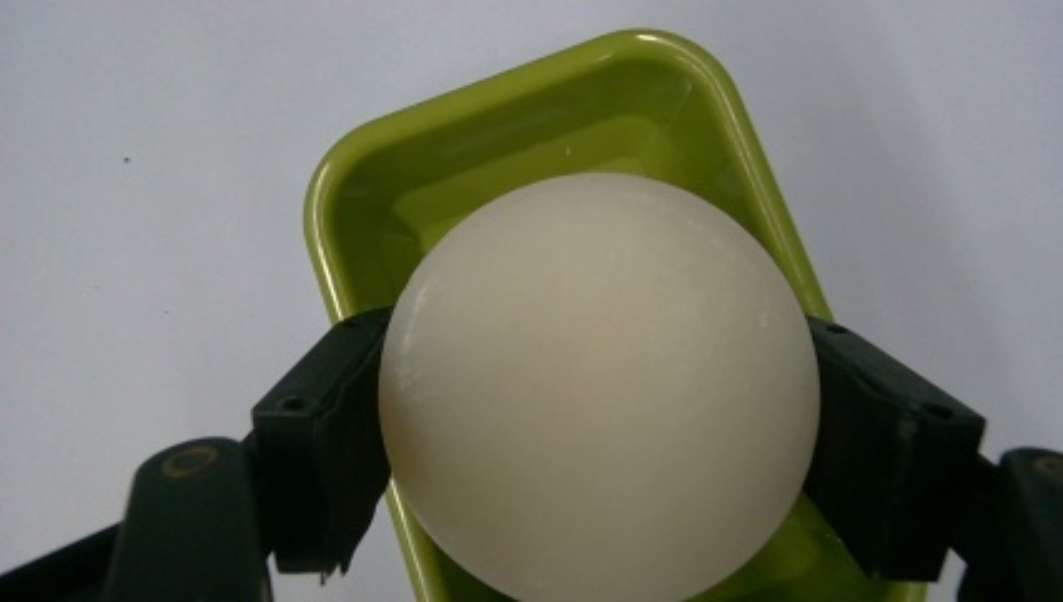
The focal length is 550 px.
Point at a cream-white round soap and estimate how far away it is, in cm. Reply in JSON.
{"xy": [600, 382], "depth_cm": 7.2}
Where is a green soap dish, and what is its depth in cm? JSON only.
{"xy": [623, 106], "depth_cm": 12.5}
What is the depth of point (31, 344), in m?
0.153
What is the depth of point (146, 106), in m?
0.158
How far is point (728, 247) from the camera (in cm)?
7.4
